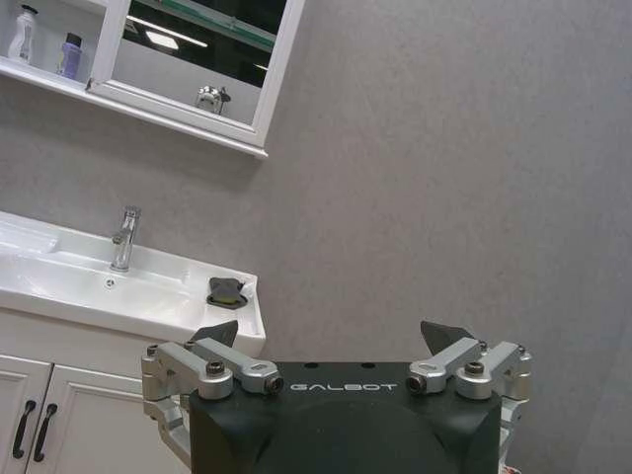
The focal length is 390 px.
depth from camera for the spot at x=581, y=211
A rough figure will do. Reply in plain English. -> It's about 124 cm away.
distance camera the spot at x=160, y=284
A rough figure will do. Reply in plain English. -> It's 101 cm away.
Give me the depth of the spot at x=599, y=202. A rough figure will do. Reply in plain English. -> I'd estimate 125 cm.
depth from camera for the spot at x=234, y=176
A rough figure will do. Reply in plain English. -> It's roughly 104 cm from the lens.
